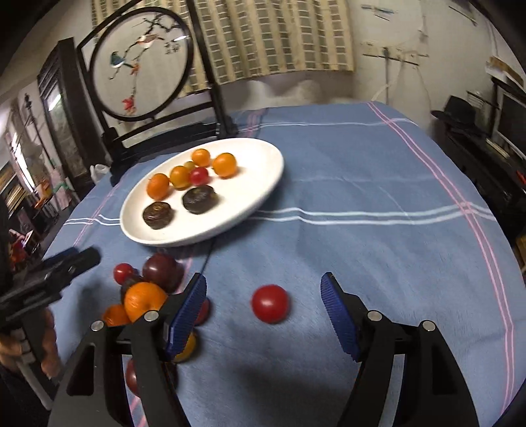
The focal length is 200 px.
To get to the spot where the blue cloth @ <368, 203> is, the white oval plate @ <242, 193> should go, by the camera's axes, 15.3 cm to the right, 1.6 cm down and 5.0 cm back.
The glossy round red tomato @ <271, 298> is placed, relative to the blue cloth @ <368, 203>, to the left in this shot.
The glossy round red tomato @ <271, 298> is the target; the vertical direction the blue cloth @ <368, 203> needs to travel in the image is down.
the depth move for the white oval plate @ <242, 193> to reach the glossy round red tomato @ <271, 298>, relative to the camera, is closer
